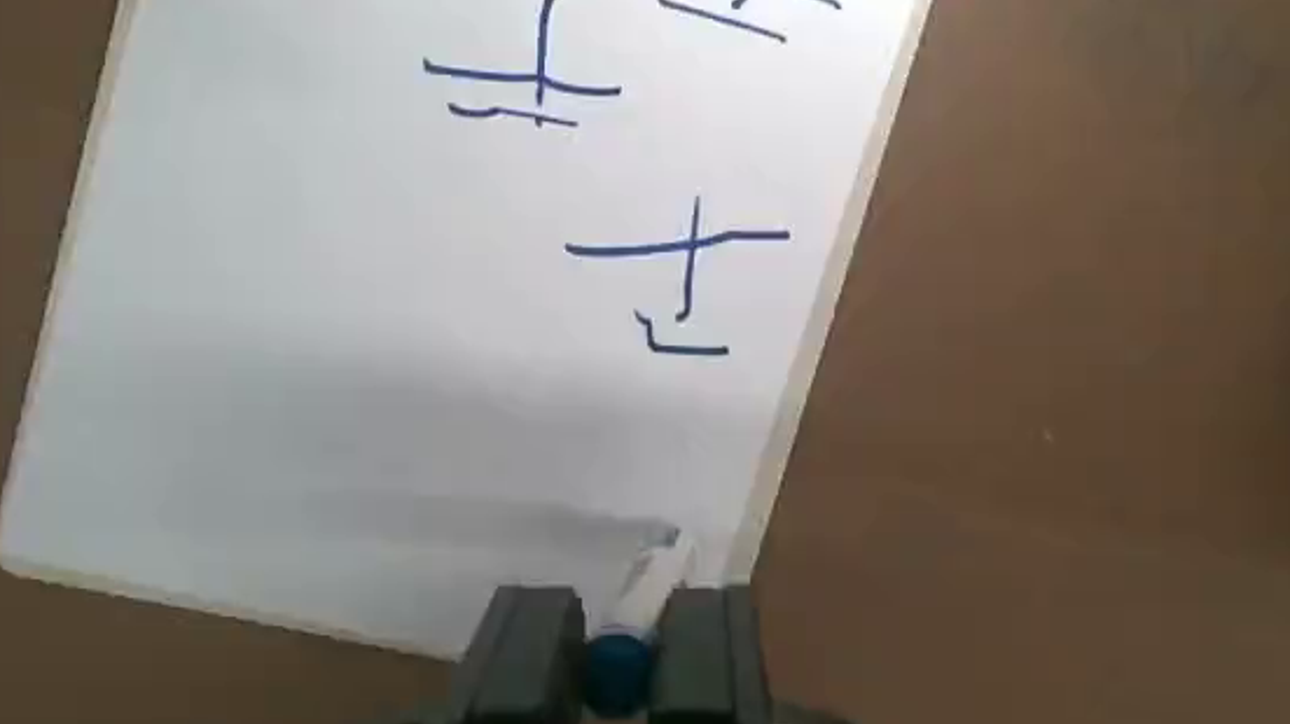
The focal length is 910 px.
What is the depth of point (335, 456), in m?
0.27
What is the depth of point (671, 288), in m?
0.28
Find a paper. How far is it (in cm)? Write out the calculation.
Pixel: (463, 204)
Endpoints: (101, 86), (849, 263)
Apparent size = √((849 − 101)² + (263 − 86)²) = 769 px
Actual size ≈ 22.2 cm
Depth = focal length × actual size / apparent size = 910 × 22.2 / 769 = 26.3 cm
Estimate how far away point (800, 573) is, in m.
0.30
